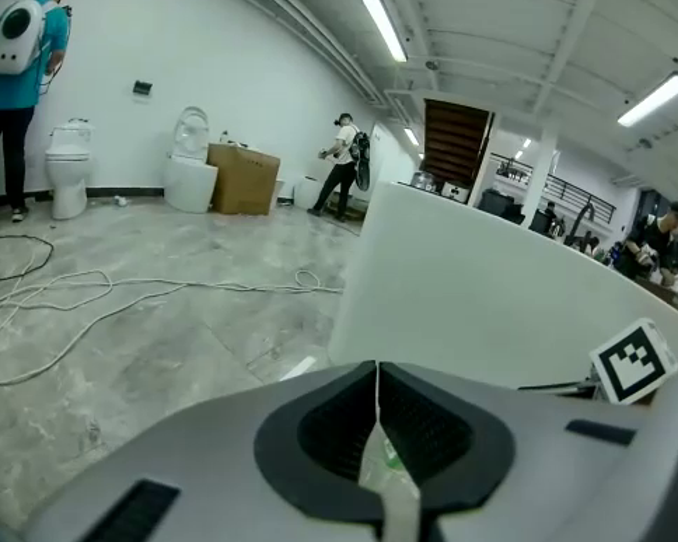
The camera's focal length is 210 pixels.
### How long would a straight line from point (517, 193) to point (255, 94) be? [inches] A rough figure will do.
353 in

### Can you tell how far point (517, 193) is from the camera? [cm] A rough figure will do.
612 cm

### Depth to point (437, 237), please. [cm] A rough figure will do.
42 cm

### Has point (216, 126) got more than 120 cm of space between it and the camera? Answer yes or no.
Yes

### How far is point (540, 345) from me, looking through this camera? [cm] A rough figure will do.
34 cm

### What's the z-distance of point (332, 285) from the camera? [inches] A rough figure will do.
48 in

